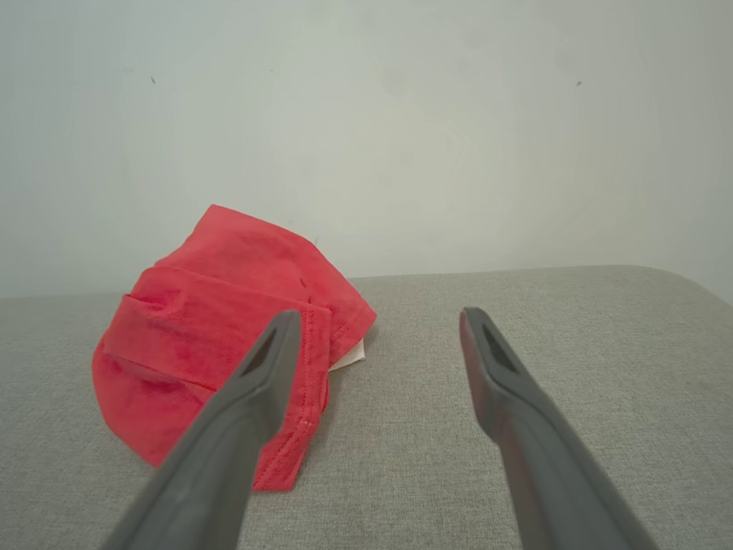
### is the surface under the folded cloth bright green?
No, it's grey.

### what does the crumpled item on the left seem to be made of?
Soft fabric

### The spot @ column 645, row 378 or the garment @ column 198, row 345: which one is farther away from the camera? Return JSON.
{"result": "spot @ column 645, row 378"}

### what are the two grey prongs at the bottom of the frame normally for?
They look like gripper fingers, used for grasping and holding objects.

